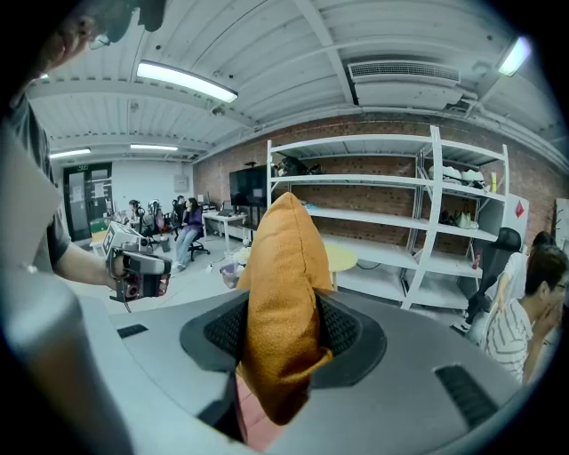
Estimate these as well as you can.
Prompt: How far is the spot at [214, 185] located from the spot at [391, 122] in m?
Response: 4.56

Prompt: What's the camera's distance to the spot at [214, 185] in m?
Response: 3.91

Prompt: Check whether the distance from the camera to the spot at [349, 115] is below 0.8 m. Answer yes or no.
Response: no

